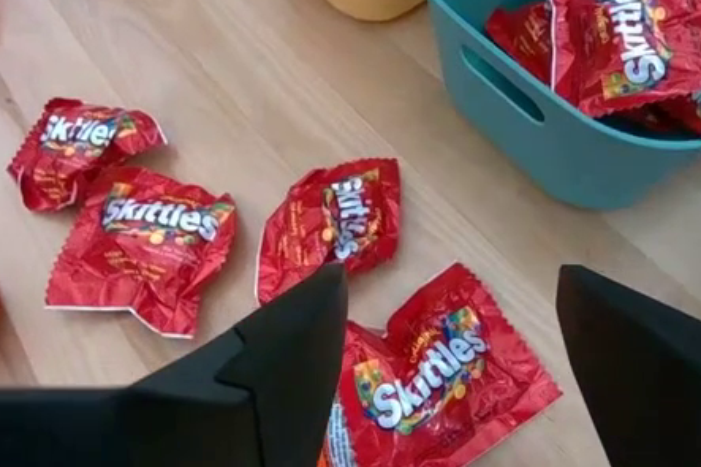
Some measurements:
If the camera had to face the small red packet near x=154, y=233 squarely, which way would it rotate, right or left? left
To move the small red packet near x=154, y=233 to the centre of the picture, should it be slid right or left? right
